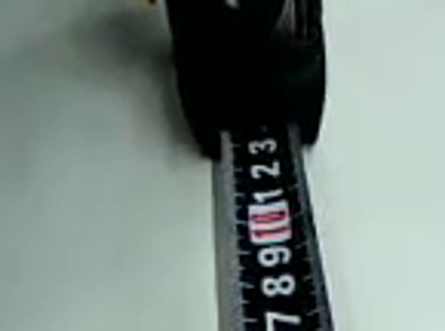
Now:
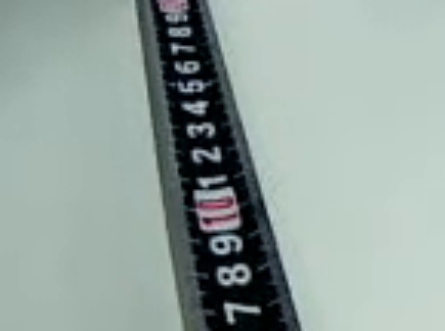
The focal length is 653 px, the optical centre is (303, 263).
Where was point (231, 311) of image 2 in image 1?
moved
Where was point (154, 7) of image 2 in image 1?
[244, 248]
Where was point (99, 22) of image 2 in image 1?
[164, 235]
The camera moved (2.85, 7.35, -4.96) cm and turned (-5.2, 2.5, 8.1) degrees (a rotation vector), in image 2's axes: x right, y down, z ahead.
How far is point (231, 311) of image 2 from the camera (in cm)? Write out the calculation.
Same point in image 1: it moved, so can't triangulate
Estimated depth ≈ 14.8 cm
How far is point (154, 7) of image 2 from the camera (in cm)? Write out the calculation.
Same point in image 1: (244, 248)
Lens distortion: too large to triangulate
Estimated depth ≈ 21.2 cm
